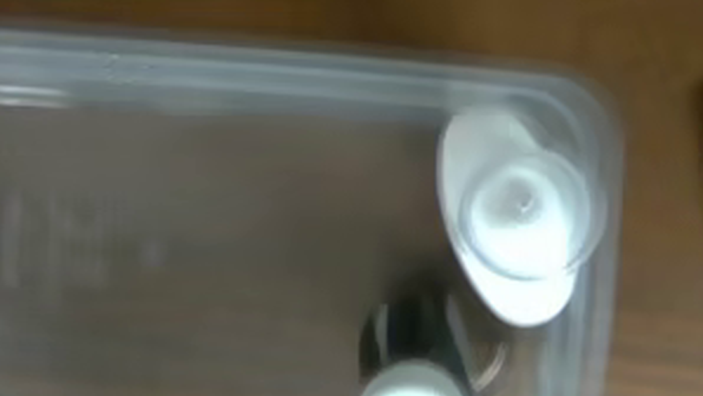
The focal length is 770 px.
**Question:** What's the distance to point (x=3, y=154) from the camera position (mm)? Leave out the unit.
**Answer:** 329

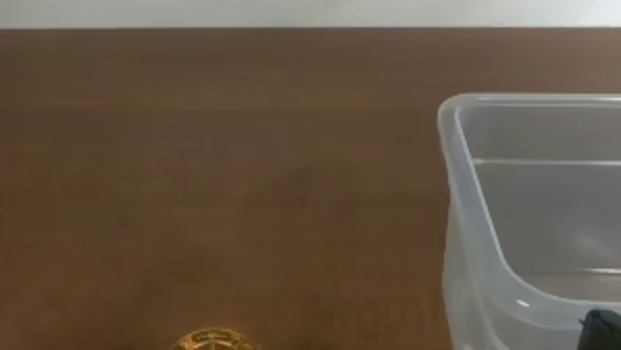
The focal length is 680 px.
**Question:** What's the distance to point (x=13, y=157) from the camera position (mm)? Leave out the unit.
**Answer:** 450

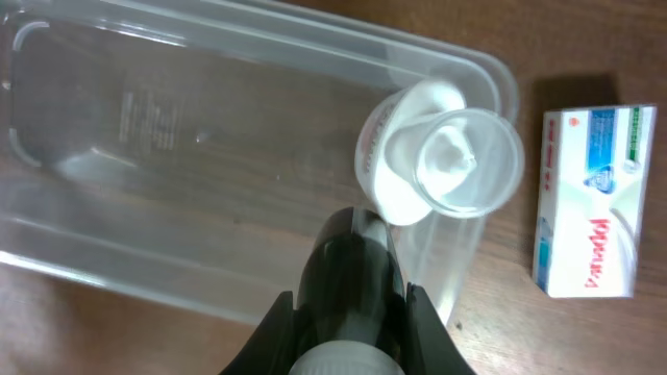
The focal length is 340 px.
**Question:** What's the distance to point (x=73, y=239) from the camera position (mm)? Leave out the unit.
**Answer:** 260

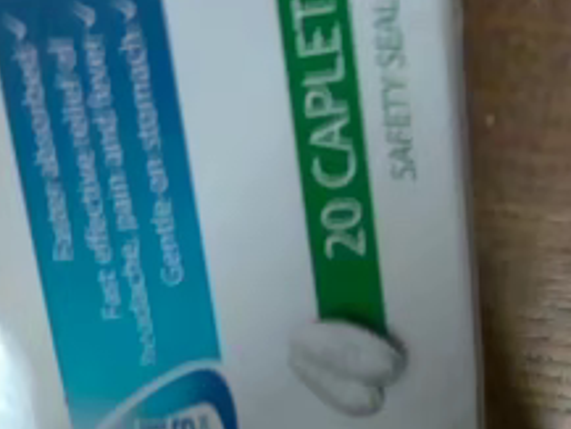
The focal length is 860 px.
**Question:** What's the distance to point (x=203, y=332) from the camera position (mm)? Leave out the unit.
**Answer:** 72

